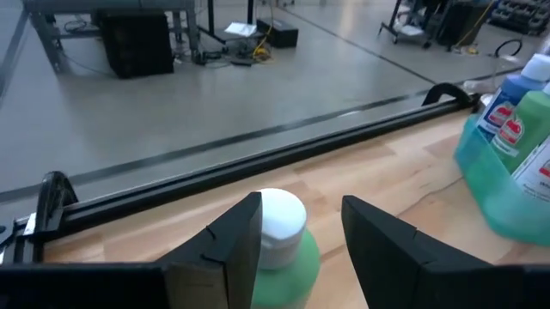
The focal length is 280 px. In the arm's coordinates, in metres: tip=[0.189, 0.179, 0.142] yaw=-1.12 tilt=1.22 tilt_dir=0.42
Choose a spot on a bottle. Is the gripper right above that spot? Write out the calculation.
Bottle: pixel (520, 82)
Where the gripper would land: (302, 208)
Offset right in the image ~ 0.285 m
Offset up in the image ~ 0.238 m
Image right, in the arm's axes = (cos(yaw), sin(yaw)) = (cos(-1.12), sin(-1.12)) = (0.436, -0.900)
Image up, in the arm's axes = (-sin(yaw), cos(yaw)) = (0.900, 0.436)
Move = offset right * image right + offset up * image up = 0.285 * (0.436, -0.900) + 0.238 * (0.900, 0.436) = (0.338, -0.153) m
New position = tip + move = (0.189, 0.179) + (0.338, -0.153) = (0.527, 0.026) m
Distance to move = sqrt(0.338**2 + (-0.153)**2) = 0.371 m
Lined up (within 0.02 m)? 0.371 >= 0.02, so no
